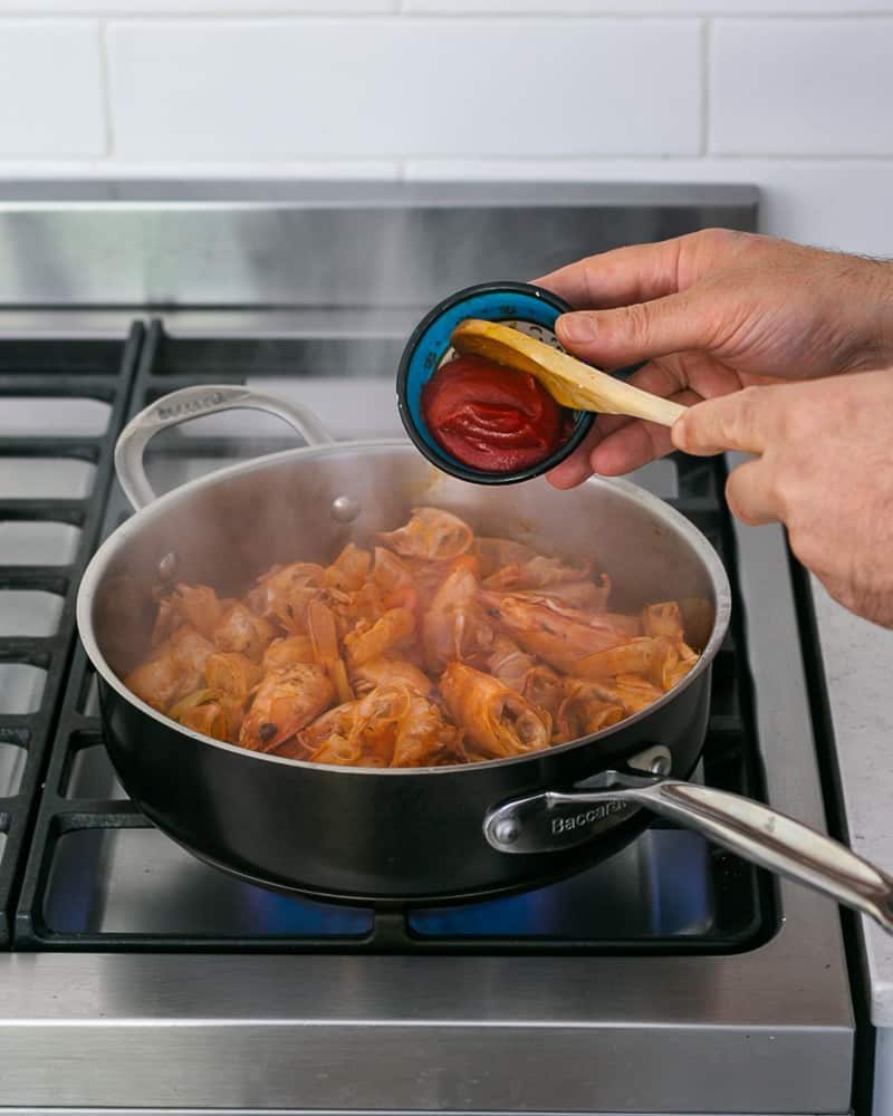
Operator: Which has more distance from the camera: the shrimp shell pile or the black pan exterior?
Robot: shrimp shell pile
Operator: Measure how far the black pan exterior at column 376, row 808 and the cast iron stove grate at column 217, row 911 are from each other. I need it in centimetres. Round it. Digits only.
Robot: 15
Operator: How far from the camera would you say the cast iron stove grate at column 217, row 911 is? I need it in centimetres. Round it. Digits only.
Robot: 100
Operator: From this vantage point, how far off is the wooden spoon? I need it in centimetres. Round it. Digits only.
Robot: 98
Operator: Judging from the image, how far is the shrimp shell pile at column 410, row 655 from the wooden spoon at column 560, row 374? I need it in centimetres. Round it. Digits only.
Robot: 15
